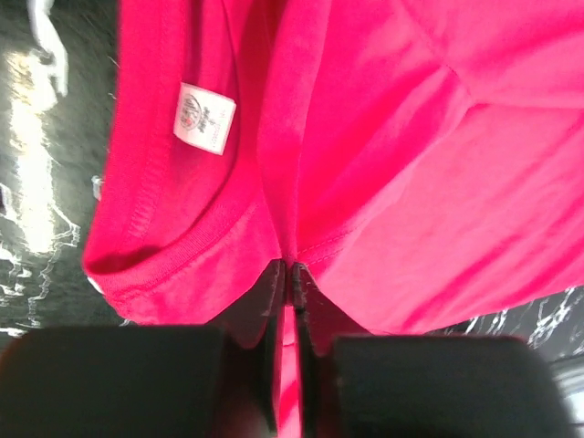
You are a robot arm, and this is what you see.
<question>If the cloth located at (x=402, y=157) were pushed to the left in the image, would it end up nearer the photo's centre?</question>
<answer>yes</answer>
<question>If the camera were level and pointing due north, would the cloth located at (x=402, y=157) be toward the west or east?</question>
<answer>east</answer>
